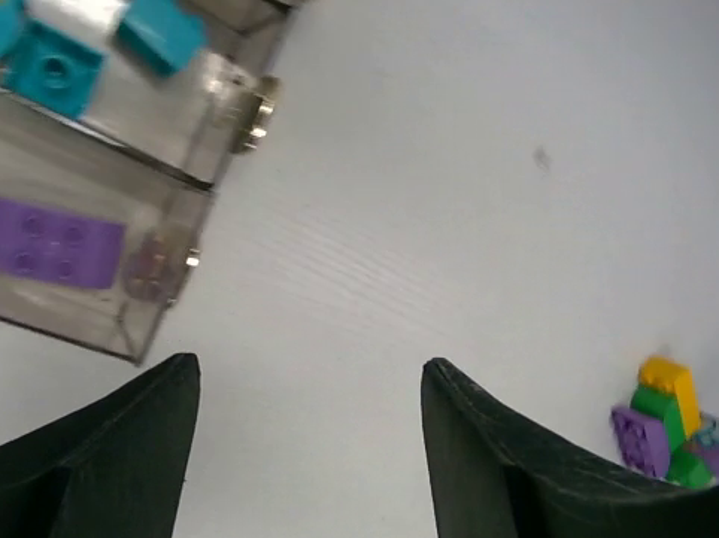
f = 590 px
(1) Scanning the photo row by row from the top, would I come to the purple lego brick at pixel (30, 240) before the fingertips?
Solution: Yes.
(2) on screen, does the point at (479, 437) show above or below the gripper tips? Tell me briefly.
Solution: In the image, the point at (479, 437) is below the gripper tips.
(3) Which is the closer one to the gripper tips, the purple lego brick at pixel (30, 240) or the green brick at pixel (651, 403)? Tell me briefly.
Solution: The purple lego brick.
